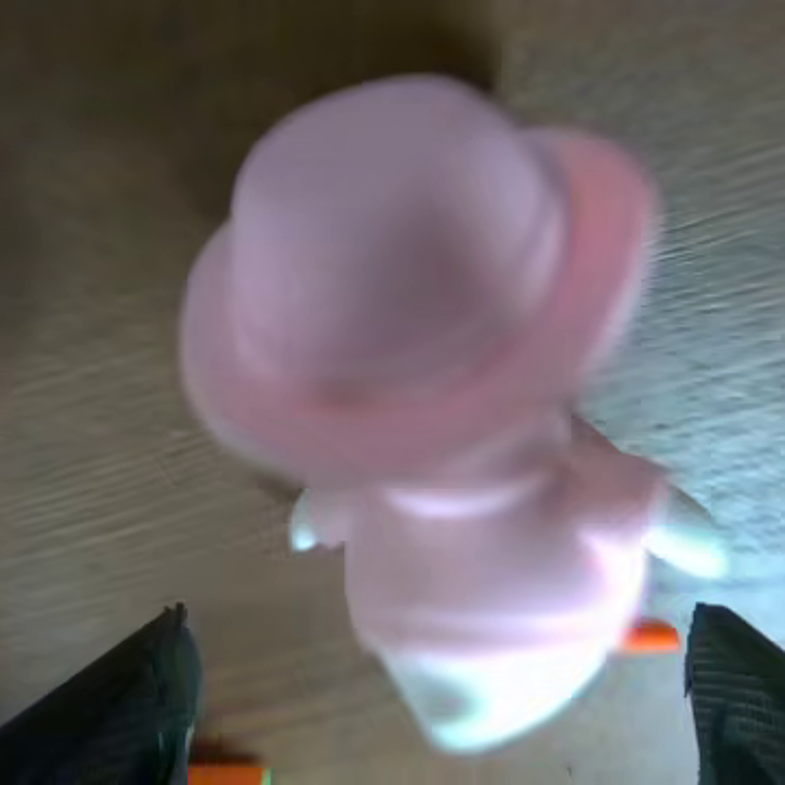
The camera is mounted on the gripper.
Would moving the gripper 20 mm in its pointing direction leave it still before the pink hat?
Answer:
yes
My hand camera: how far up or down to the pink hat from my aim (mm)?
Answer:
43 mm up
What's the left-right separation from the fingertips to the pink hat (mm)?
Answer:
1 mm to the left
